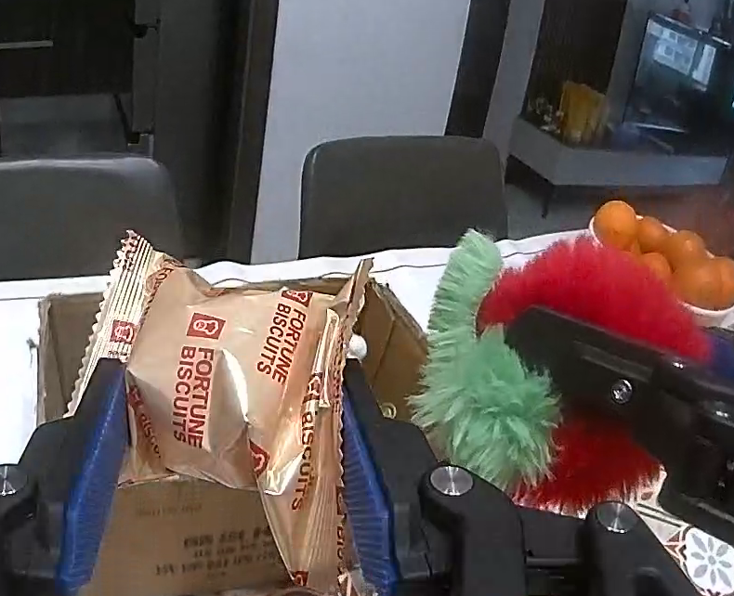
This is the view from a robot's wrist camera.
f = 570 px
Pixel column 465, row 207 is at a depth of 87 cm.
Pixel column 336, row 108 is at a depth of 152 cm.
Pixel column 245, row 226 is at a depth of 161 cm.
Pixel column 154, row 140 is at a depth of 156 cm.
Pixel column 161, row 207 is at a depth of 61 cm.
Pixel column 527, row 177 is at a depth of 294 cm.
